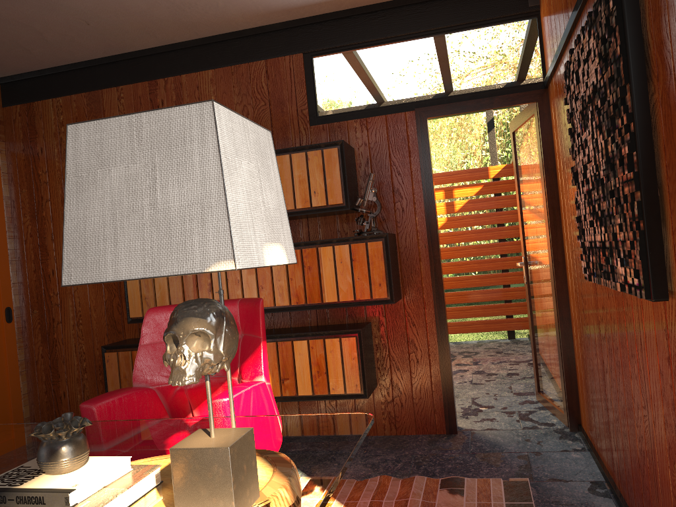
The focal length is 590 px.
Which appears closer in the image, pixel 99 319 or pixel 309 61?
pixel 309 61

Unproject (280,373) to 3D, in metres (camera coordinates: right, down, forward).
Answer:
(-0.33, 0.69, 3.37)

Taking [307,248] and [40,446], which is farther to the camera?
[307,248]

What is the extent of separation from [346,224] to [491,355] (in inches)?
112

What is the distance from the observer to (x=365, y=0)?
343cm

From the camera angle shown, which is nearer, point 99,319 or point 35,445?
point 35,445

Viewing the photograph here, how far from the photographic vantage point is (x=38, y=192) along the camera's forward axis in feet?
13.3

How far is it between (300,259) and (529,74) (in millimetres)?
1673

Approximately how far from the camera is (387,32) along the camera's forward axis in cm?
348

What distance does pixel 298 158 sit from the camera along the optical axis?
330cm

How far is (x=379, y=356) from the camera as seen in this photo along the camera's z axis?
139 inches

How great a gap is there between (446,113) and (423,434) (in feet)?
6.22

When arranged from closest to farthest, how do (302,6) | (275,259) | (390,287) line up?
(275,259) → (390,287) → (302,6)

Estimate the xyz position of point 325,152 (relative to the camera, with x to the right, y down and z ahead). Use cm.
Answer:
(-7, -56, 326)

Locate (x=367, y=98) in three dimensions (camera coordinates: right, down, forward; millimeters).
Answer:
(178, -942, 3547)

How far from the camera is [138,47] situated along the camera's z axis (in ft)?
12.5

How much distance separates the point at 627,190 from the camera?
1.56 meters

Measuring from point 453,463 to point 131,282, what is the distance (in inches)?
83.5

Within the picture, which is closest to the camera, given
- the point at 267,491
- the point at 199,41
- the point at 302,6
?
the point at 267,491

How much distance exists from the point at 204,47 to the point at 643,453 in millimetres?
3281

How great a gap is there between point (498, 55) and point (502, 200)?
328cm

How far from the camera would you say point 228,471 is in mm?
1056

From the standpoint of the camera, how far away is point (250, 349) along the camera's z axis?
2.46 m
